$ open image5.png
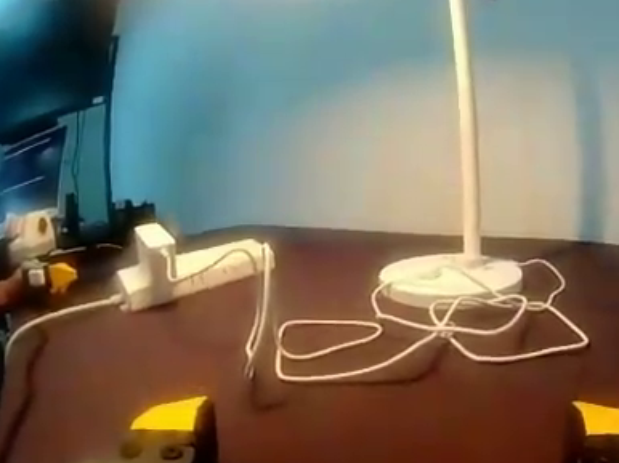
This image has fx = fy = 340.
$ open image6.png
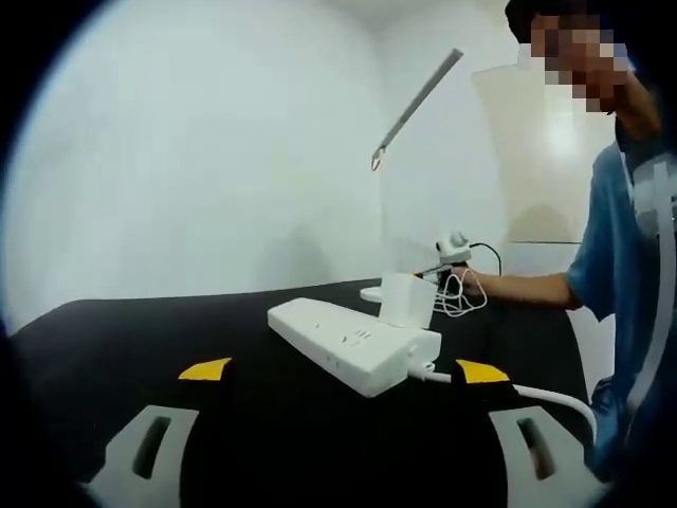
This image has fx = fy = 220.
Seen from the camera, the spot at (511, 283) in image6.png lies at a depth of 385 mm.
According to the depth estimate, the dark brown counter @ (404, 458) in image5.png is 111 mm from the camera.
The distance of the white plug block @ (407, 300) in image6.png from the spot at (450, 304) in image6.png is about 267 mm.
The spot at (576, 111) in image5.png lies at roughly 402 mm from the camera.
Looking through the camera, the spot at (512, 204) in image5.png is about 513 mm away.
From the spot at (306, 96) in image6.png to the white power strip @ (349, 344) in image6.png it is 846 mm.
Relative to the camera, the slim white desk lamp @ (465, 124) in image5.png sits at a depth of 304 mm.
